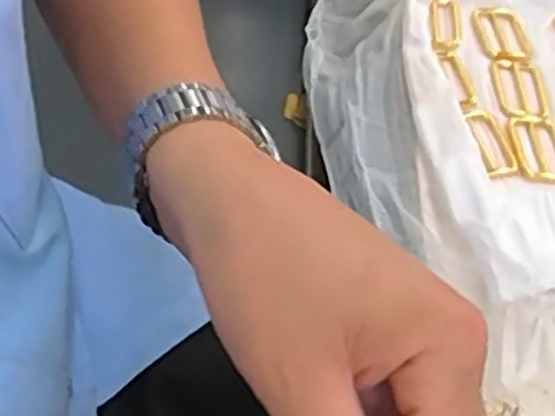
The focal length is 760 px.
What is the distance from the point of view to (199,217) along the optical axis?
9.81 inches

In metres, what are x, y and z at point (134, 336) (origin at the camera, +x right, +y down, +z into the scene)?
(-0.076, 0.068, 0.410)

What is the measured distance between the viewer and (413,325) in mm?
227

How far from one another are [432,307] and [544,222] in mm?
190

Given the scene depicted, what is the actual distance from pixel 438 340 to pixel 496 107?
0.820 ft

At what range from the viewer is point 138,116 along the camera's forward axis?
288mm

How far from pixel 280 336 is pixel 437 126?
8.76 inches

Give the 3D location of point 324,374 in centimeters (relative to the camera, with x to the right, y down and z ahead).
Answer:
(1.4, 4.9, 22.6)

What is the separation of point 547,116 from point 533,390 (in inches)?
6.91

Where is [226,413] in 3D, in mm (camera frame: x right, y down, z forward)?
(-33, 131, 492)

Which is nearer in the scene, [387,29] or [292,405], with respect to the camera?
[292,405]

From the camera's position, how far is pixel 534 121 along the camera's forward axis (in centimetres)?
43.9

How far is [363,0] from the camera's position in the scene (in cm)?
52.4

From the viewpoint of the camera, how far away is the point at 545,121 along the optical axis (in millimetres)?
441

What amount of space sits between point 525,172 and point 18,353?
0.280m

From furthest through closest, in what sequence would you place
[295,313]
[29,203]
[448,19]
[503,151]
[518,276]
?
1. [448,19]
2. [503,151]
3. [518,276]
4. [29,203]
5. [295,313]

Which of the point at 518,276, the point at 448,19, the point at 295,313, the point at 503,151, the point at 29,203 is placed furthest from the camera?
the point at 448,19

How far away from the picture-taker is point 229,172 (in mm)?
254

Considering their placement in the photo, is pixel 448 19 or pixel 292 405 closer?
pixel 292 405

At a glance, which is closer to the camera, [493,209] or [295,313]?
[295,313]

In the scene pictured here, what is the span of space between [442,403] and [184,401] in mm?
241

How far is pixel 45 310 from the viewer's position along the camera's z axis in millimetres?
283

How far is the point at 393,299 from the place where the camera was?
0.751 ft
